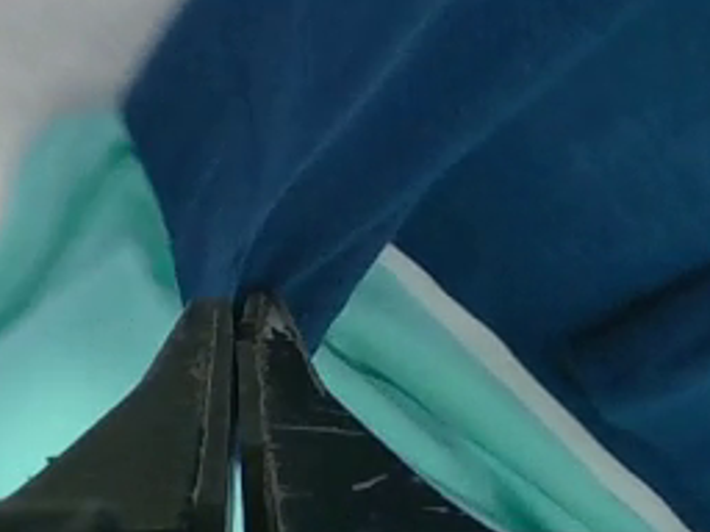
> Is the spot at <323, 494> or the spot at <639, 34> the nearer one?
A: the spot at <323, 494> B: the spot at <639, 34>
A
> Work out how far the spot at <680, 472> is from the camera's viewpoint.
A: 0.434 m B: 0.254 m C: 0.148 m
B
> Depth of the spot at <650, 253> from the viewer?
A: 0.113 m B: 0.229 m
B
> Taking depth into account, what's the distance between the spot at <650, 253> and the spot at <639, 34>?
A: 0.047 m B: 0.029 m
A
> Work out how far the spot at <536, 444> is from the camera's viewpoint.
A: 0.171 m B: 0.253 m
B
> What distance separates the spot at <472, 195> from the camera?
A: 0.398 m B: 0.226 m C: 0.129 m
B
